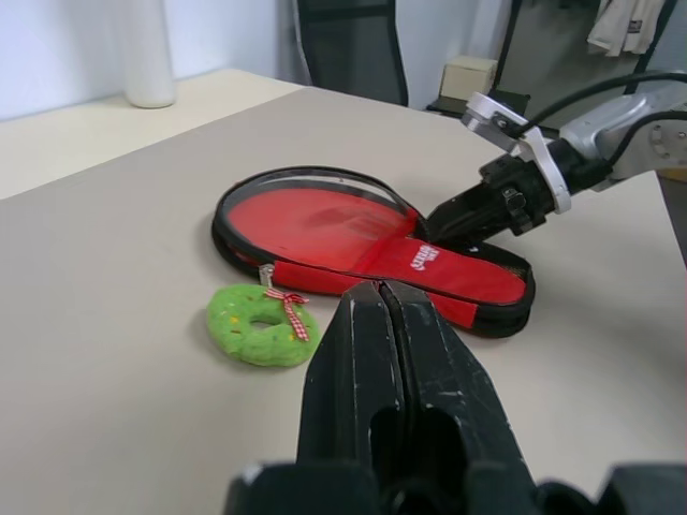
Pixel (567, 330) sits 29.8 cm from the camera.
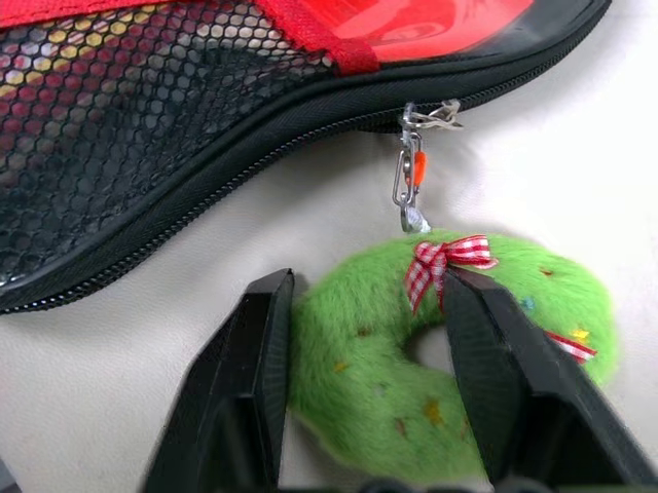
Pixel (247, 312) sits 7.6 cm from the camera.
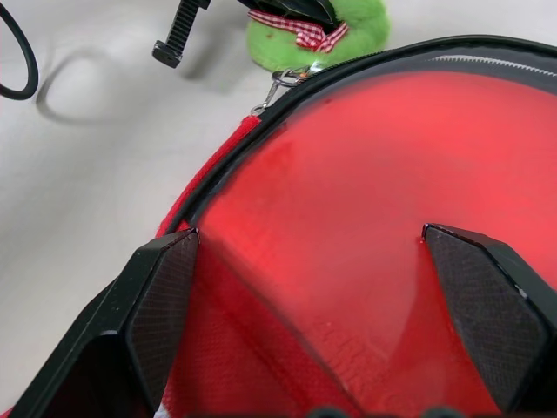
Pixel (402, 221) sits 10.6 cm from the camera.
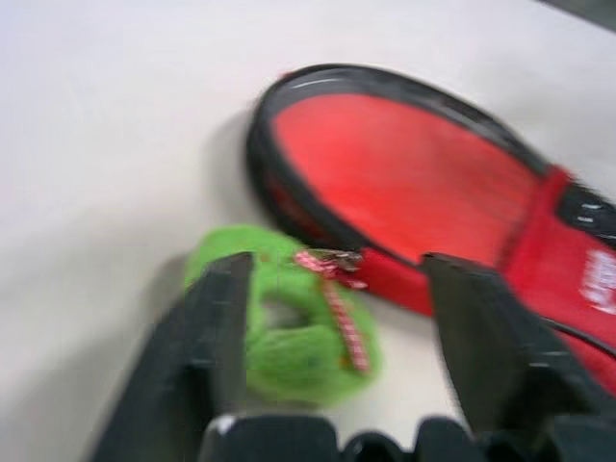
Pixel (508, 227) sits 20.4 cm from the camera.
